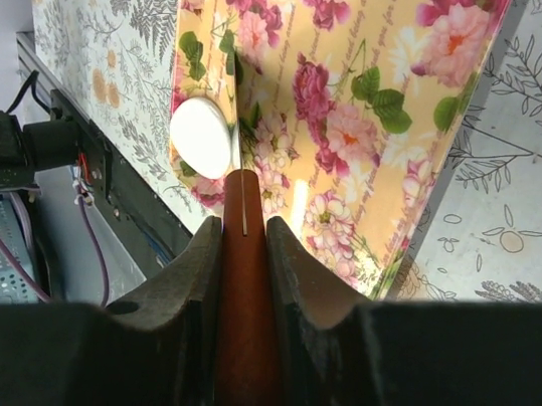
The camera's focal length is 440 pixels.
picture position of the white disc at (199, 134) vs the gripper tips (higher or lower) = higher
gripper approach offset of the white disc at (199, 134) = 147 mm
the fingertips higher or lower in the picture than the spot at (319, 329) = higher
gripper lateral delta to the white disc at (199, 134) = 37 mm to the left
